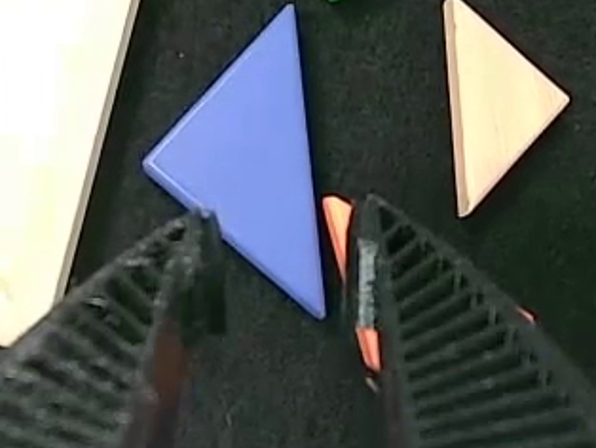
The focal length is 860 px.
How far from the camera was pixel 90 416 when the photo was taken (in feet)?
0.301

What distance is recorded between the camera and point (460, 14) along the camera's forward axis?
0.186 m

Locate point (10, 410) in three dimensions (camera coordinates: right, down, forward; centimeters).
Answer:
(-3.0, 1.9, 9.2)

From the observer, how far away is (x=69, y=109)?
179mm

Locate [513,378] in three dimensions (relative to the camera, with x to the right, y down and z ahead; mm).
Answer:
(24, 17, 100)

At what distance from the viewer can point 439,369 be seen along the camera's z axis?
0.336 ft

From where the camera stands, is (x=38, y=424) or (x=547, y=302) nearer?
(x=38, y=424)

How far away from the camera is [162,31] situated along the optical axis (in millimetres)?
187

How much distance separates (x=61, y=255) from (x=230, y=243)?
0.034 m

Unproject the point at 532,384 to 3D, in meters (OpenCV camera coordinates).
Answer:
(0.027, 0.018, 0.102)

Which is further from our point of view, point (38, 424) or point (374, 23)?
point (374, 23)

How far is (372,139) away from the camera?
188 millimetres

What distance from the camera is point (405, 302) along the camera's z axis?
0.113 meters

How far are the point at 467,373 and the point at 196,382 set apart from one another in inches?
3.43

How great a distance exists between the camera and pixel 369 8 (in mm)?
192

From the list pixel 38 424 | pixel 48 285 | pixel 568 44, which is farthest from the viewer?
pixel 568 44

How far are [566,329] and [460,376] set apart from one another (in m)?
0.093

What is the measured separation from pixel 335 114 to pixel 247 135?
22 millimetres

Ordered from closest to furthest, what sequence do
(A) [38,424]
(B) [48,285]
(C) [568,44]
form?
(A) [38,424] → (B) [48,285] → (C) [568,44]

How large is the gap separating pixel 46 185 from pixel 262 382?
0.060 metres

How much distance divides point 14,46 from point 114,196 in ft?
0.128

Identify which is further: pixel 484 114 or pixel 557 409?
pixel 484 114

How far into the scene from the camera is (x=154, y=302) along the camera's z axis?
0.360 ft
